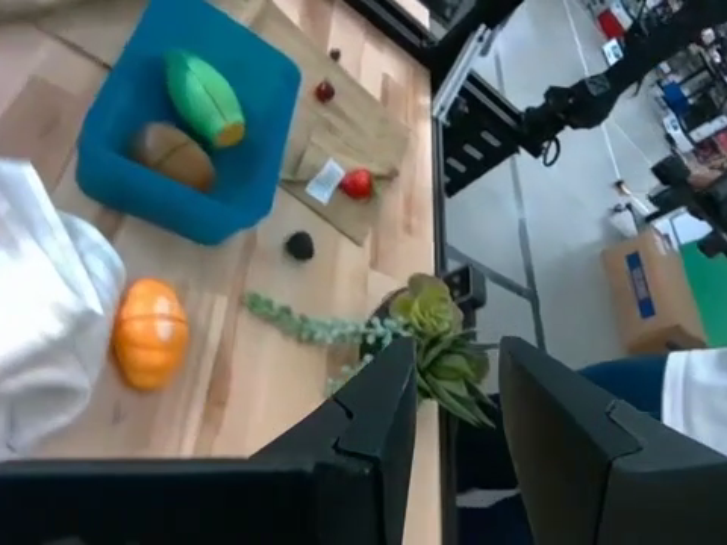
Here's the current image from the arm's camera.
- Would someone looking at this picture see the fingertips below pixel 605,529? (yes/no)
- No.
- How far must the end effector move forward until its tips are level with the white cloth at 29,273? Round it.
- About 16 centimetres, forward only.
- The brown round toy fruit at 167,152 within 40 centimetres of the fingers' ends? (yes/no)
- yes
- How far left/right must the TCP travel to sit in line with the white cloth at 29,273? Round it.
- 23 centimetres left, more or less.
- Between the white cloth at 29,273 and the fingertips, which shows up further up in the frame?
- The white cloth at 29,273 is further up in the frame.
